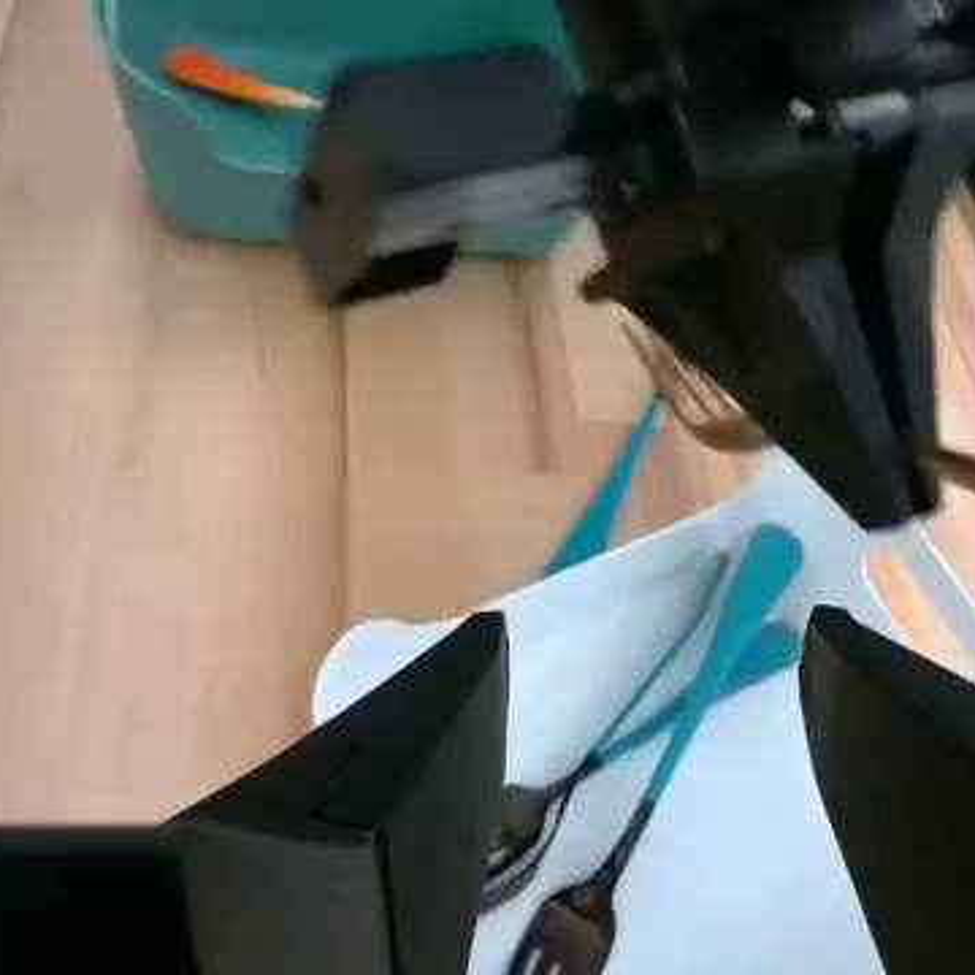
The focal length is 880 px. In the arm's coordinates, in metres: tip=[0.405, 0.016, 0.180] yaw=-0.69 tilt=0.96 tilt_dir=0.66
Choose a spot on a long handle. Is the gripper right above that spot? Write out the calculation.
Long handle: at (778, 645)
Where the gripper would land: (425, 879)
Gap right in the picture ≈ 0.123 m
Gap up in the picture ≈ 0.087 m
Picture right, in the arm's axes = (cos(yaw), sin(yaw)) = (cos(-0.69), sin(-0.69)) = (0.771, -0.637)
Picture up, in the arm's axes = (-sin(yaw), cos(yaw)) = (0.637, 0.771)
Move = gap right × picture right + gap up × picture up = 0.123 × (0.771, -0.637) + 0.087 × (0.637, 0.771) = (0.150, -0.011) m
Target = tip + move = (0.405, 0.016) + (0.150, -0.011) = (0.555, 0.005) m
Length of the move = √(0.150² + (-0.011)²) = 0.150 m
Lined up (within 0.02 m)? 0.150 ≥ 0.02, so no
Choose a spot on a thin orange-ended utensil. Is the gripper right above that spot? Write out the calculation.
Thin orange-ended utensil: at (193, 66)
Where the gripper would land: (425, 879)
Gap right in the picture ≈ -0.136 m
Gap up in the picture ≈ 0.311 m
Picture right, in the arm's axes = (cos(yaw), sin(yaw)) = (cos(-0.69), sin(-0.69)) = (0.771, -0.637)
Picture up, in the arm's axes = (-sin(yaw), cos(yaw)) = (0.637, 0.771)
Move = gap right × picture right + gap up × picture up = -0.136 × (0.771, -0.637) + 0.311 × (0.637, 0.771) = (0.093, 0.326) m
Target = tip + move = (0.405, 0.016) + (0.093, 0.326) = (0.498, 0.342) m
Length of the move = √(0.093² + 0.326²) = 0.339 m
Lined up (within 0.02 m)? 0.339 ≥ 0.02, so no
